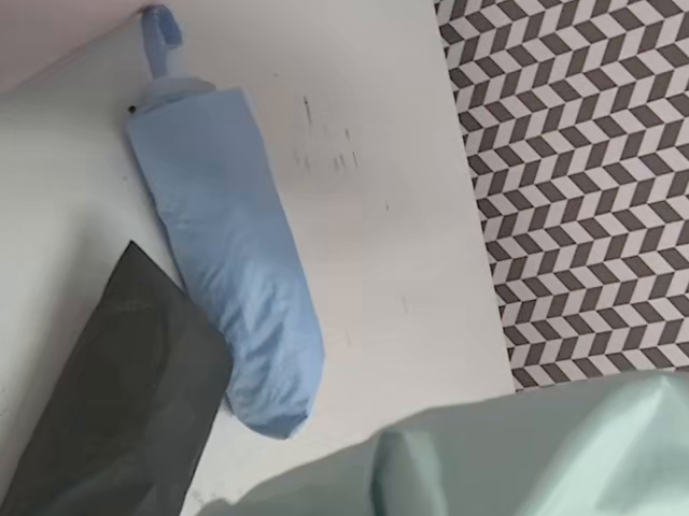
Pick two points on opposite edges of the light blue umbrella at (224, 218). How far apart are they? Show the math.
Physical size ~ 6.2 cm
Endpoints: (166, 240), (280, 198)
Apparent size = sqrt((280 - 166)**2 + (240 - 198)**2) = 121 px
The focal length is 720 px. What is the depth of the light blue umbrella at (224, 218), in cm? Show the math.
Distance from the camera = focal length * physical size / apparent size = 720 * 6.2 / 121 = 36.9 cm
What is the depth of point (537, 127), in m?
0.824
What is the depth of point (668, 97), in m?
0.760
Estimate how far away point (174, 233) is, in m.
0.364
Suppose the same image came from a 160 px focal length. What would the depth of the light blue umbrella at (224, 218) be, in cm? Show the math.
Distance from the camera = focal length * physical size / apparent size = 160 * 6.2 / 121 = 8.2 cm
